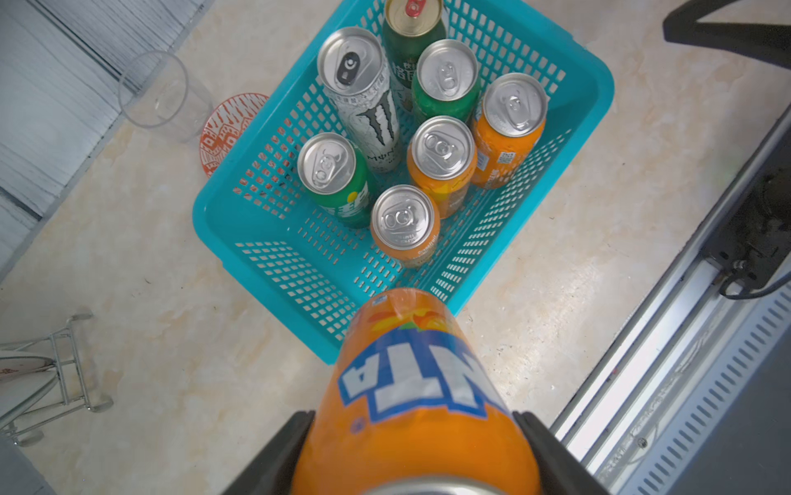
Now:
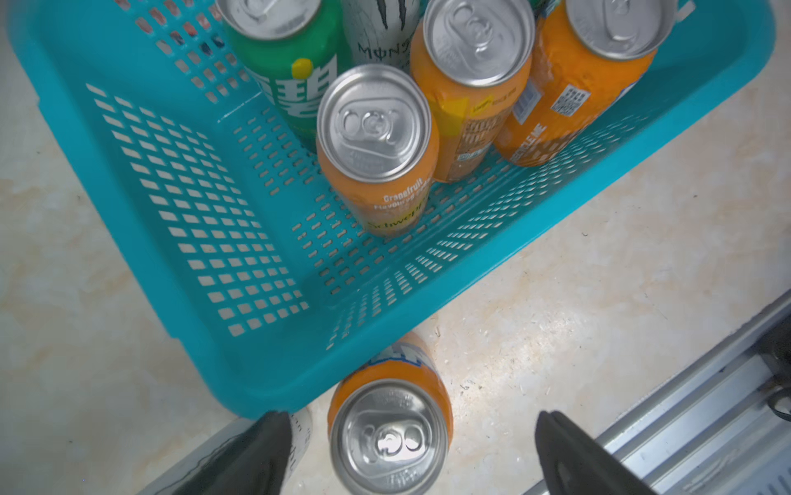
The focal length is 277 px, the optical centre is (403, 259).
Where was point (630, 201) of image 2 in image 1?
[577, 183]
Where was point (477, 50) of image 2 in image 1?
[445, 158]
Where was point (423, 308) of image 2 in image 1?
[457, 305]
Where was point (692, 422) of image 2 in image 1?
[670, 323]
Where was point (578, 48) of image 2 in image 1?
[499, 136]
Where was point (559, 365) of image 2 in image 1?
[561, 313]
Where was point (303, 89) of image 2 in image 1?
[352, 205]
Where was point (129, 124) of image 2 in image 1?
[257, 255]
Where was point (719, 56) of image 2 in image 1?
[585, 101]
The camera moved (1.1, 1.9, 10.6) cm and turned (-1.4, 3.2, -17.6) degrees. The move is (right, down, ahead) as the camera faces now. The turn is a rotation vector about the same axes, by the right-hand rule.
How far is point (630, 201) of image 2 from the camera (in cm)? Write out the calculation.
Match in image 1: (577, 183)
Lens distortion: small
Corrected for the turn = (577, 183) rotated by (1.4, -3.2, 17.6) degrees = (572, 231)
Disparity in x = 572 − 630 = -58 px
Pixels from centre = 572 − 403 = 169 px
Depth = (focal length × move right − pixels from centre × move ahead) ÷ disparity = (277 × 1.1 − 169 × 10.6) ÷ (-58) = (304.7 − 1791.4) ÷ (-58) = -1486.7 ÷ (-58) = 25.6 cm
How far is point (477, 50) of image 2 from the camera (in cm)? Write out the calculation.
Match in image 1: (445, 158)
Lens distortion: small, but non-square pixels can throw off triangulation
Depth by eye ≈ 12.9 cm
